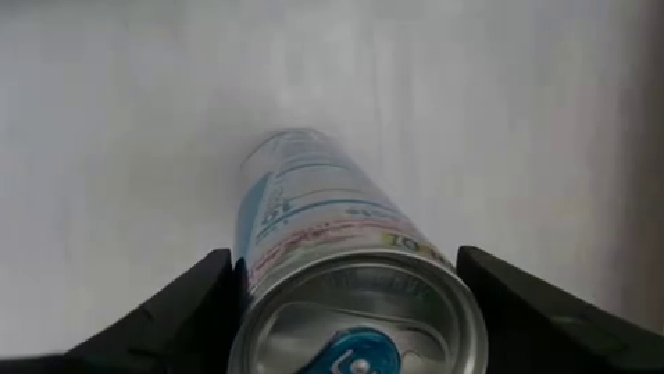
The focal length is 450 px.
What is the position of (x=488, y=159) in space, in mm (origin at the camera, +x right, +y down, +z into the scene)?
(80, -14, 235)

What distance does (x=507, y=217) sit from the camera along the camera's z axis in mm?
240

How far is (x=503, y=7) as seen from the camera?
0.748 ft

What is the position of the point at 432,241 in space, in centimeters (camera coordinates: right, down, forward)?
(5.1, 2.8, 23.3)

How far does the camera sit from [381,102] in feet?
0.729

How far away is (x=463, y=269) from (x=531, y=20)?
0.583ft

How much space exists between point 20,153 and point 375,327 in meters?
0.192

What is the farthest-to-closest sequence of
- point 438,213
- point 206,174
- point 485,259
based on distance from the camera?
point 438,213 > point 206,174 > point 485,259

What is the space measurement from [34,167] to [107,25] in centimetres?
7.3

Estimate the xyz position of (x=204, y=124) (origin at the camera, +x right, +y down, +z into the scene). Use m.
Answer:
(-0.060, -0.029, 0.208)

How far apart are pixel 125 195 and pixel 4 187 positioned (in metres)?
0.054

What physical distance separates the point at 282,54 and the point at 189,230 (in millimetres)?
94

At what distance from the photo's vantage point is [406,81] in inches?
8.79

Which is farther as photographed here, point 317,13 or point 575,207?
point 575,207

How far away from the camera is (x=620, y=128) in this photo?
24.6 centimetres

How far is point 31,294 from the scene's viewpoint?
0.202 meters

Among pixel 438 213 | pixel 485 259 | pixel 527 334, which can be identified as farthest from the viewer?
pixel 438 213

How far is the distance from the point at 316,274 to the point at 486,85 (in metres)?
0.182

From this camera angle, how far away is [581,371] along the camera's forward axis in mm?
64

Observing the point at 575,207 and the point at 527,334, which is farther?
the point at 575,207

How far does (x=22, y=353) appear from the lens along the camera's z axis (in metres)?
0.204

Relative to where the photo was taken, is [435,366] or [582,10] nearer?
[435,366]

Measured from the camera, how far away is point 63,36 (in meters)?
0.194
